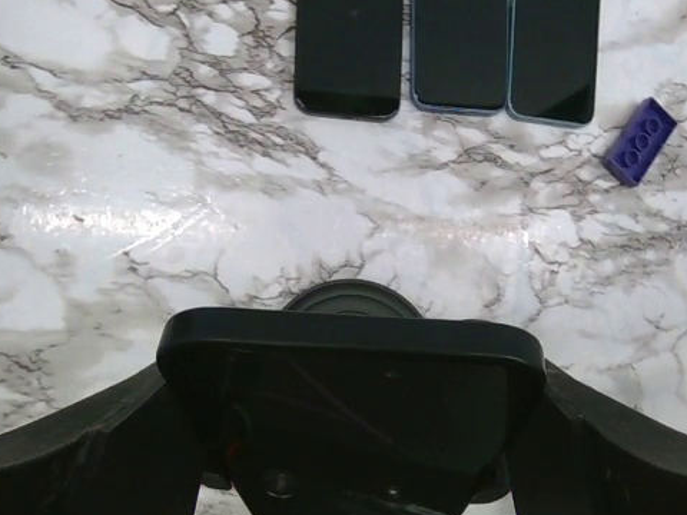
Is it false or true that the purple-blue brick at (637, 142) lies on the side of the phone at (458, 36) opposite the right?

False.

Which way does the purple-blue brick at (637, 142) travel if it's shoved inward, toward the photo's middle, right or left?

Left.

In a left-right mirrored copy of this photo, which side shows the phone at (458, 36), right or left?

Left.

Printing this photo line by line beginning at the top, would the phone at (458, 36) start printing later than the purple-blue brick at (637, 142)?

No.

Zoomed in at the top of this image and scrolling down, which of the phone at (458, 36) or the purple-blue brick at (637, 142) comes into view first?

The phone.

